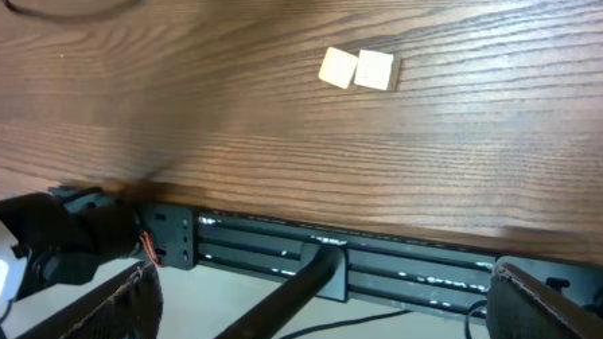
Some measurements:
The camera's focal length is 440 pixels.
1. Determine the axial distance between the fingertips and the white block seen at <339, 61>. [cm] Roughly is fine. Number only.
30
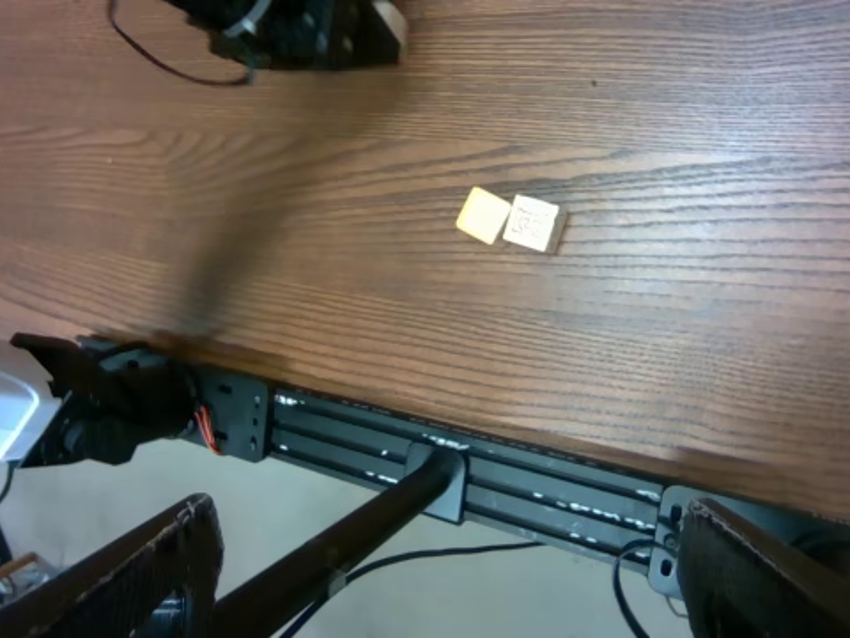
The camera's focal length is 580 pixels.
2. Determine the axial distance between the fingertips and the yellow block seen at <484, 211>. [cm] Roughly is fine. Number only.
30
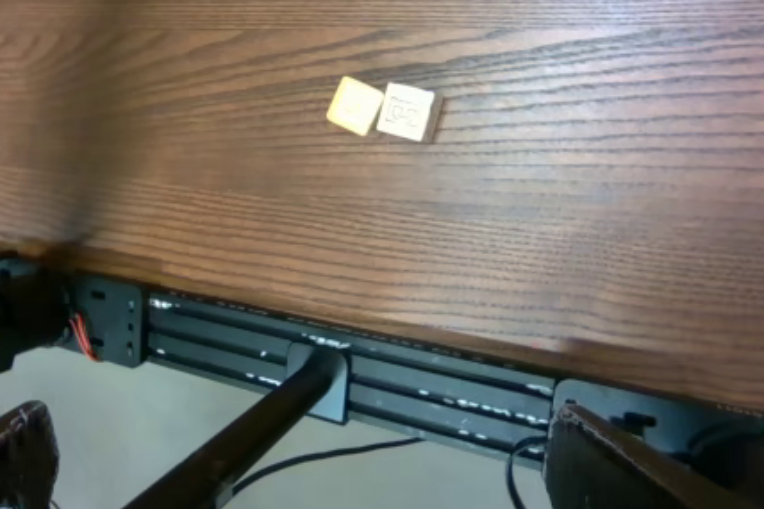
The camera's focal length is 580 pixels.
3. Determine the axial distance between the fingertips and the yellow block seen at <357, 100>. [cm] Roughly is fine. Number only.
29
